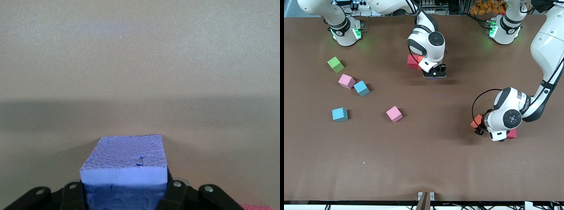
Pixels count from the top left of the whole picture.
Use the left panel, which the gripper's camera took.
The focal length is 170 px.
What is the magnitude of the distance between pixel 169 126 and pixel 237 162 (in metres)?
0.084

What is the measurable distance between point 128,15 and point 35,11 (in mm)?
82

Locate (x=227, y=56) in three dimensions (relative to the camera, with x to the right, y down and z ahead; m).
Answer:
(0.081, -0.046, 0.157)

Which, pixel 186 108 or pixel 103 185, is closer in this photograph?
pixel 103 185

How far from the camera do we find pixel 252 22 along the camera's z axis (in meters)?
0.152

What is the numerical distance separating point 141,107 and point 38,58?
10.7 cm

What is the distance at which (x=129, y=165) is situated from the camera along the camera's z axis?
0.111 meters

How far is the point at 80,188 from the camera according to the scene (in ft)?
0.361

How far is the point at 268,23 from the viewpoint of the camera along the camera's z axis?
15.2cm

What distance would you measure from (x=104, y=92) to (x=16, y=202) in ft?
0.334

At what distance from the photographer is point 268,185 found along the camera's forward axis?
0.181 m

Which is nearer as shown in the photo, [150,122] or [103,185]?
[103,185]

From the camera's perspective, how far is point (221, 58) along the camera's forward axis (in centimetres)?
15.7

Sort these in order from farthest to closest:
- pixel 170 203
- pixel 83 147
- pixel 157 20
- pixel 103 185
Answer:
pixel 83 147 → pixel 157 20 → pixel 103 185 → pixel 170 203

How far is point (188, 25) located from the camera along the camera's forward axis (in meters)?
0.152

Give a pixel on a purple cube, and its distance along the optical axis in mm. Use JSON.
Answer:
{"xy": [125, 168], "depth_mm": 108}

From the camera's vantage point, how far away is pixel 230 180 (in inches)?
7.09

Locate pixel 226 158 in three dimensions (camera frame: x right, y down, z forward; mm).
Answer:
(89, 55, 175)
